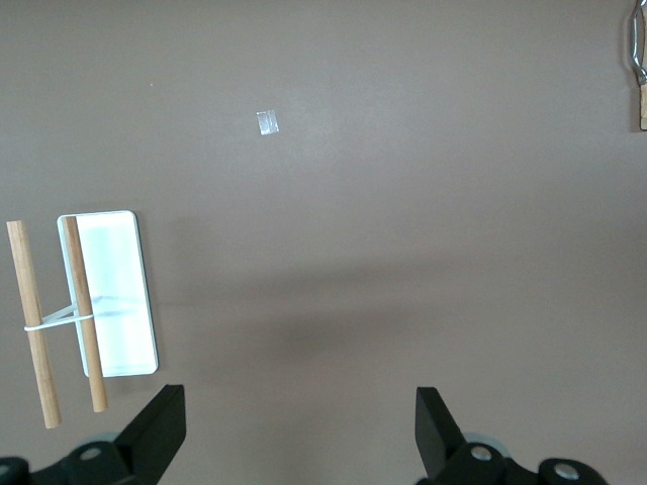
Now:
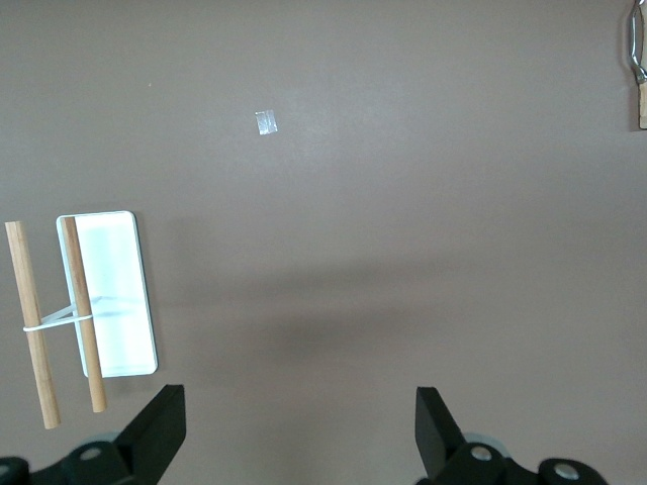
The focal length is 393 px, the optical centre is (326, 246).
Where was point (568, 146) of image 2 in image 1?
[569, 146]
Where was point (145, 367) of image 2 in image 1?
[145, 366]
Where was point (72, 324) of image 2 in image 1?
[72, 324]
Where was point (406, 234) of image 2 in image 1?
[407, 235]
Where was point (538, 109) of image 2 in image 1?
[539, 110]
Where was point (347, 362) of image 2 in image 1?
[347, 362]
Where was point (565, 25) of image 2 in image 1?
[567, 26]
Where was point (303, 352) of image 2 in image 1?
[304, 352]
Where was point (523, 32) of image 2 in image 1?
[524, 33]
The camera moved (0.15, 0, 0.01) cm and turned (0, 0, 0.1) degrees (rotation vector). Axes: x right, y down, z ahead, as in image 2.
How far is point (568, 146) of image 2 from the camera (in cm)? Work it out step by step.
Match in image 1: (569, 146)
Lens distortion: small
Corrected for the turn = (569, 146) rotated by (0, 0, -0.1) degrees = (569, 146)
Disparity in x = 569 - 568 = 1 px, too small to triangulate
Depth ≈ 54.1 cm
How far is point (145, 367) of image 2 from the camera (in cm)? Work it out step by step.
Match in image 1: (145, 366)
Lens distortion: small
Corrected for the turn = (145, 366) rotated by (0, 0, -0.1) degrees = (145, 366)
Disparity in y = 366 - 367 = -1 px, too small to triangulate
Depth ≈ 57.1 cm
